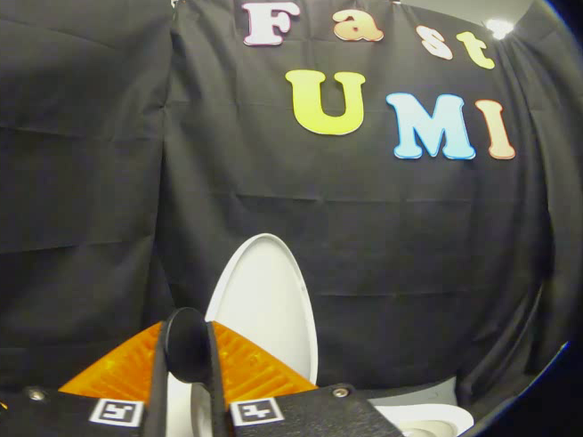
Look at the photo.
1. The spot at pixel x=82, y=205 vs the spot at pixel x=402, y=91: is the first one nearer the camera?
Yes
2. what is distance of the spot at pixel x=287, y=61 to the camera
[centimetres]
Roughly 101.9 cm
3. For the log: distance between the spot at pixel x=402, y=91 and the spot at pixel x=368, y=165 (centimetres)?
Roughly 39.3 cm
